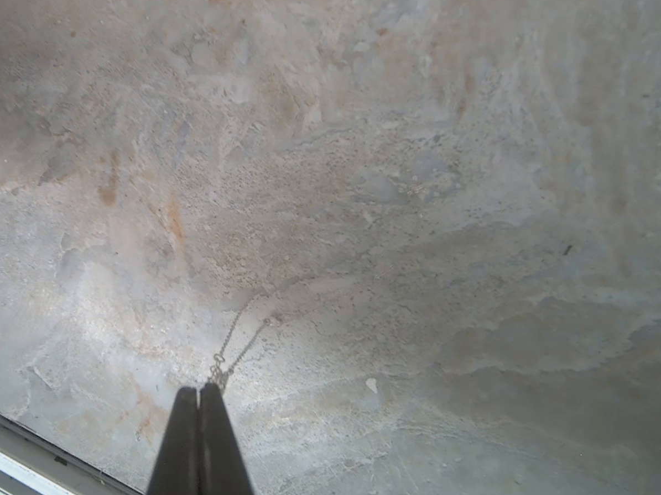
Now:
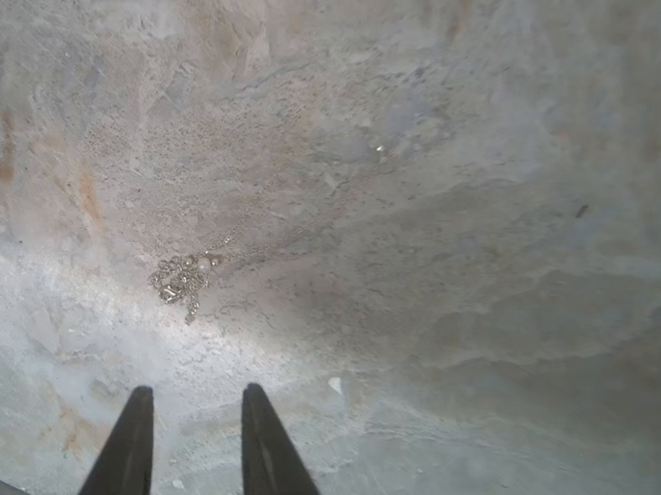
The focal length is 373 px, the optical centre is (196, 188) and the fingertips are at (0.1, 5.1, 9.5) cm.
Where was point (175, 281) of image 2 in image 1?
[241, 291]
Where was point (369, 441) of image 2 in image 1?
[400, 436]
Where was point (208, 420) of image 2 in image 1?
[263, 411]
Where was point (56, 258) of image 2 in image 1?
[144, 267]
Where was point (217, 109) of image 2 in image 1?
[280, 157]
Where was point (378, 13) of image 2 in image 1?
[404, 94]
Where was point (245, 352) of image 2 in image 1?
[296, 353]
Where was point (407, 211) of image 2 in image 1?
[429, 244]
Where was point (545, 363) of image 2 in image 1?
[546, 374]
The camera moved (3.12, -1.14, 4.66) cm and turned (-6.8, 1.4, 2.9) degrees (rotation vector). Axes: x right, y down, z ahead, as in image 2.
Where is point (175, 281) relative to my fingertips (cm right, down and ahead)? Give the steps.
In image 1: (241, 291)
Lens distortion: small
Without the rotation = (241, 291) rotated by (6.8, -1.4, -2.9) degrees = (235, 242)
Parallax in x = 235 - 175 = 60 px
Pixels from centre = 235 - 196 = 39 px
Depth = (focal length * move right - pixels from centre * move ahead) / parallax = (373 * 3.12 - 39 * 4.66) / 60 = (1163.76 - 181.74) / 60 = 982.02 / 60 = 16.4 cm
Right of the camera ~ -0.9 cm
Down from the camera ~ 3.8 cm
Offset = (right, down, depth) - fingertips = (-0.9, 3.8, 16.4) - (0.1, 5.1, 9.5) = (-1.0, -1.3, 6.9) cm
If I closed now, would that point be between the fingertips? no
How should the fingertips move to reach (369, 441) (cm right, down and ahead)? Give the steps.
In image 1: (400, 436)
Lens distortion: small
Without the rotation = (400, 436) rotated by (6.8, -1.4, -2.9) degrees = (386, 365)
Parallax in y = 365 - 441 = -76 px
Pixels from centre = 365 - 188 = 177 px
Depth = (focal length * move down - pixels from centre * move ahead) / parallax = (373 * (-1.14) - 177 * 4.66) / (-76) = (-425.22 - 824.82) / (-76) = -1250.04 / (-76) = 16.4 cm
Right of the camera ~ 7.7 cm
Down from the camera ~ 10.4 cm
Offset = (right, down, depth) - fingertips = (7.7, 10.4, 16.4) - (0.1, 5.1, 9.5) = (7.6, 5.3, 6.9) cm
If I closed now, would that point be between the fingertips? no
